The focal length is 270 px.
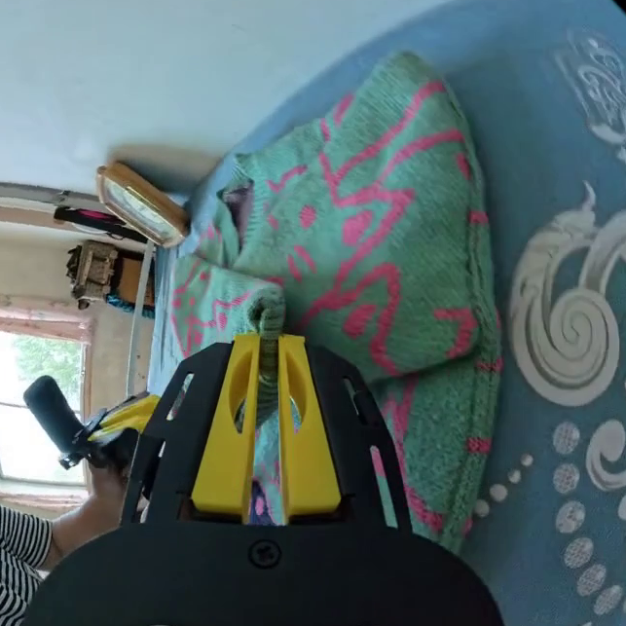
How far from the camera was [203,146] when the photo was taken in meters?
0.763

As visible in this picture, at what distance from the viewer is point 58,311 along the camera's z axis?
108.30 inches

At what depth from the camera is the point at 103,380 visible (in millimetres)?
3356

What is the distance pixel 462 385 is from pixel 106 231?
185.2 centimetres

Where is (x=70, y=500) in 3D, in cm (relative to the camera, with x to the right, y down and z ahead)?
(-425.1, 332.6, 280.1)

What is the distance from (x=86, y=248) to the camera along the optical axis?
2.337 meters

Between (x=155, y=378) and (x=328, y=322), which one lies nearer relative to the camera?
(x=328, y=322)

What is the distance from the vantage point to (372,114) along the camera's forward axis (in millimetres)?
250

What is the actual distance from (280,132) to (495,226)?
0.483 metres

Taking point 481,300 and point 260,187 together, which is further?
point 260,187

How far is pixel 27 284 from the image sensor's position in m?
2.441

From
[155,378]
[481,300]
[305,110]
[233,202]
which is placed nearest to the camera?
[481,300]

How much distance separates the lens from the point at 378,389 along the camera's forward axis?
237mm

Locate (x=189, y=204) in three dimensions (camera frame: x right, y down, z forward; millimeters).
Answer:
(-549, -512, 1122)

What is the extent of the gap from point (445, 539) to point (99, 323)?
178.43 inches

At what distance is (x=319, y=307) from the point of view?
0.304 m

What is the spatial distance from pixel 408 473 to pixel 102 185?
1410 mm
